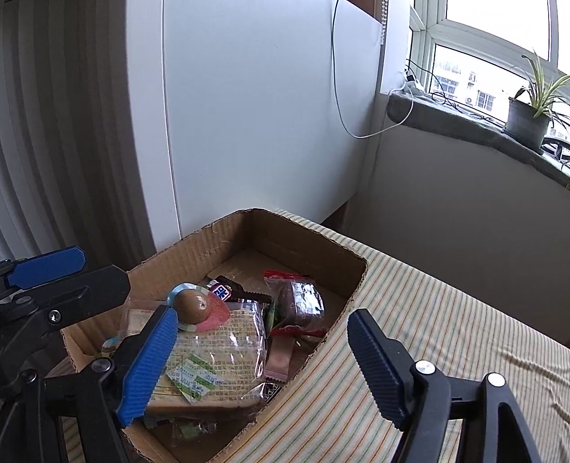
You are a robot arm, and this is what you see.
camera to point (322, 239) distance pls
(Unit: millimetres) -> Somewhere near 298 millimetres.
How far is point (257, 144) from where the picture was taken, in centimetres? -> That's 36.0 centimetres.
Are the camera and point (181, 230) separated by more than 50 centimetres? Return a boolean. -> False
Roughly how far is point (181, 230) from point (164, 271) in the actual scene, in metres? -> Approximately 0.063 metres.
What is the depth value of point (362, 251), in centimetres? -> Looks like 37.9 centimetres.
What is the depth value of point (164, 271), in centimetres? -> Close to 25.9 centimetres.
